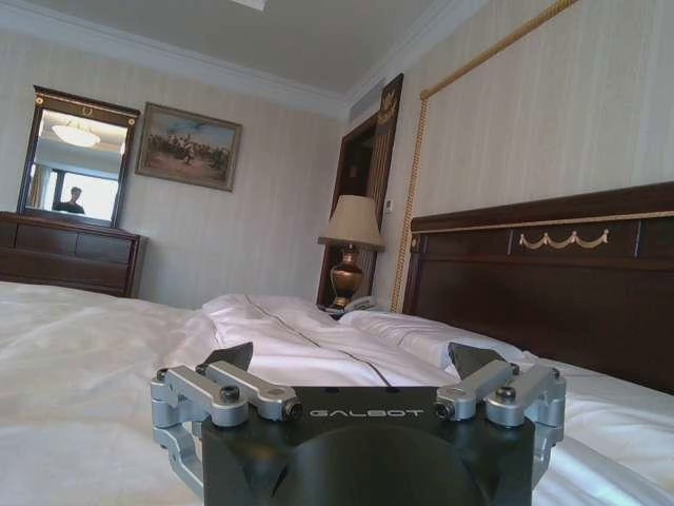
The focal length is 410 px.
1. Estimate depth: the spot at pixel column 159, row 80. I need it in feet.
11.4 feet
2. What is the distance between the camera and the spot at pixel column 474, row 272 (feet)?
5.8 feet
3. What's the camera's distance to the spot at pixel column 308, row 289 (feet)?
12.8 feet
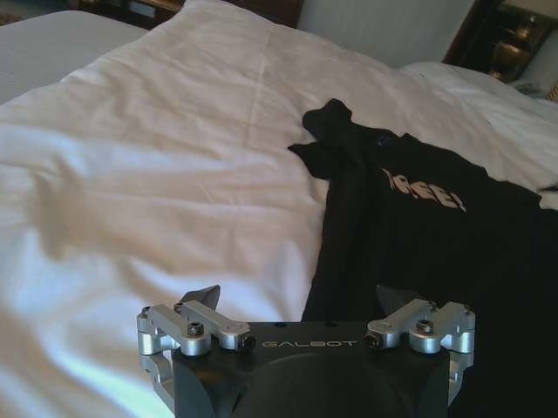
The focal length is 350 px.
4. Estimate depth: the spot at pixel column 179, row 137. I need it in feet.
1.4 feet
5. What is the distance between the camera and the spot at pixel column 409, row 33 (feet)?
11.0 feet
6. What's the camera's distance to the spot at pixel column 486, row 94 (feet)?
4.1 feet
